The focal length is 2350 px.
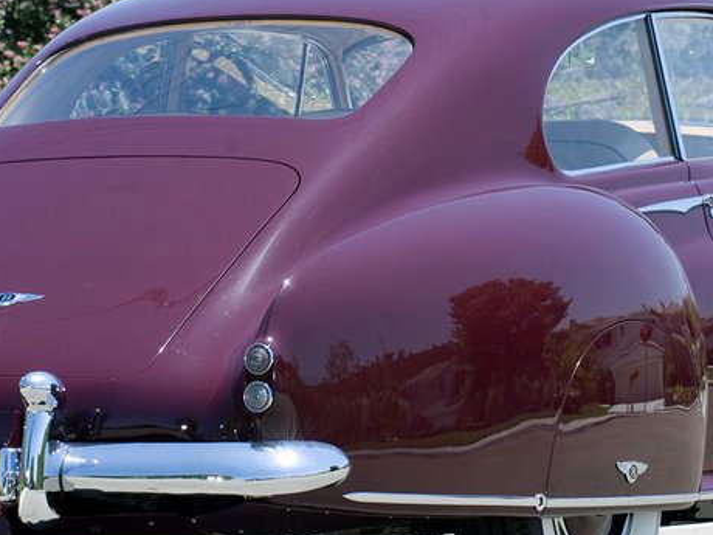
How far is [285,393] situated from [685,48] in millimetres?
2340

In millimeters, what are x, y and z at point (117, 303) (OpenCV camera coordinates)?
(-579, 86, 5698)

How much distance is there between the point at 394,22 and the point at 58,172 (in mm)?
1027

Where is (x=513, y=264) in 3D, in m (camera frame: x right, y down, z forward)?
(0.39, -0.01, 5.79)

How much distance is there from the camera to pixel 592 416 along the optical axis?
233 inches

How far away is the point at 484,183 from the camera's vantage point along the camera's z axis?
616cm

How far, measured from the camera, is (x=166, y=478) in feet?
17.4

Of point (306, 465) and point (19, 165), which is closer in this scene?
point (306, 465)

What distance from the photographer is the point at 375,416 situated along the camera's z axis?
5.55 m

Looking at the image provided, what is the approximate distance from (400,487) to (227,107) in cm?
135

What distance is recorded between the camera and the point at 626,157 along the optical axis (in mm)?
6766

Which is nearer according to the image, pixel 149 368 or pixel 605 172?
pixel 149 368

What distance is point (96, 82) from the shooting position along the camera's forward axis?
6780 mm

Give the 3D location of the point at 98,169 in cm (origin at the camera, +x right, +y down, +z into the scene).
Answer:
(-68, -26, 621)

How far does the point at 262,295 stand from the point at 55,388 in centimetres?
54

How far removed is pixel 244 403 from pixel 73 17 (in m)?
19.8

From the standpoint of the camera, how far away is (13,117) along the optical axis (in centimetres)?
683

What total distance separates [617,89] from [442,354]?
1484 mm

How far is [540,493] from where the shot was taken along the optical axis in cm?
580

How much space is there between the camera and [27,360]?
18.5ft
